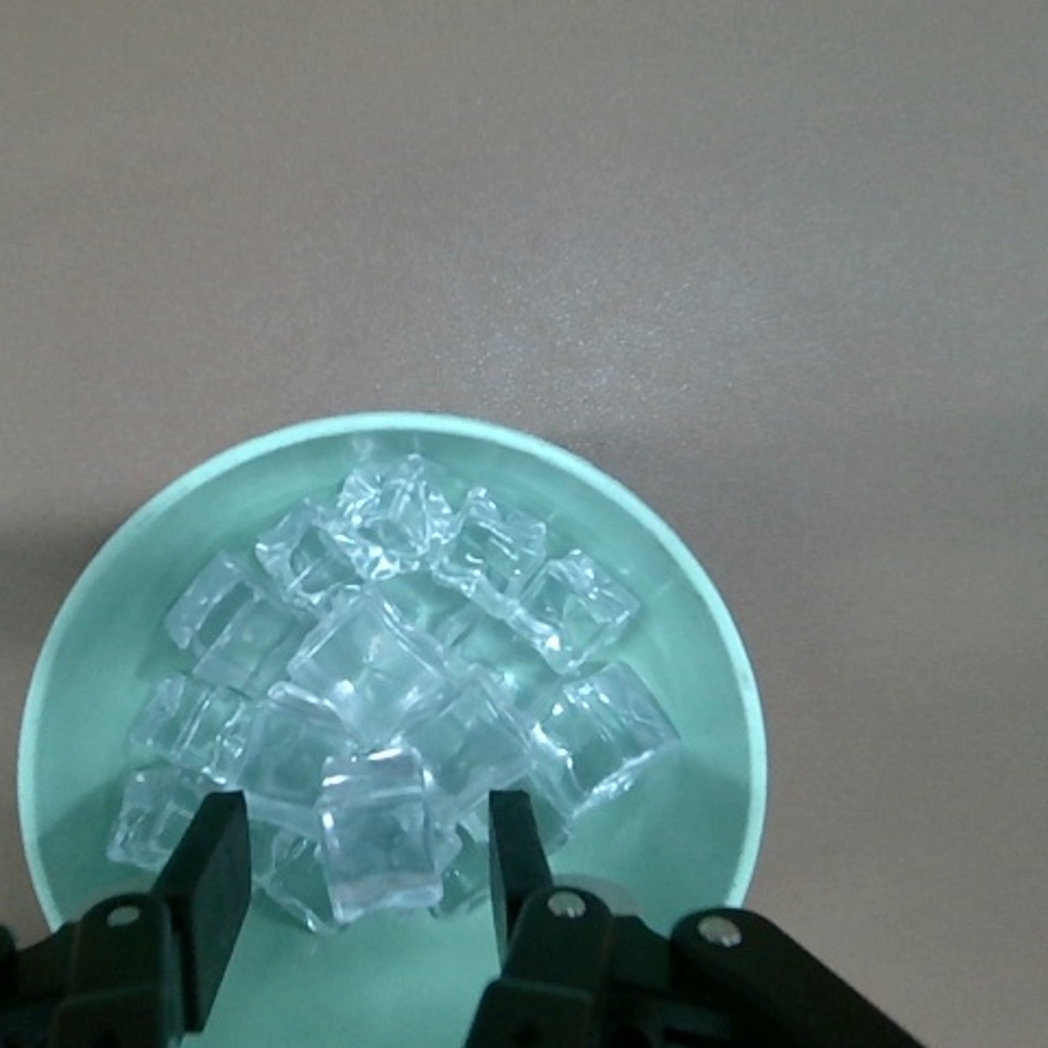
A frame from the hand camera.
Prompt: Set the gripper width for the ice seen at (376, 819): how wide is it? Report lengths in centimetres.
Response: 2.2

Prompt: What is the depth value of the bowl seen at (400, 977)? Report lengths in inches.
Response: 7.0

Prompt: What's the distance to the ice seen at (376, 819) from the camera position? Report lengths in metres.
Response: 0.167

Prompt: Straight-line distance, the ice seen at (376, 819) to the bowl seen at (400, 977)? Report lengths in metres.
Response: 0.039

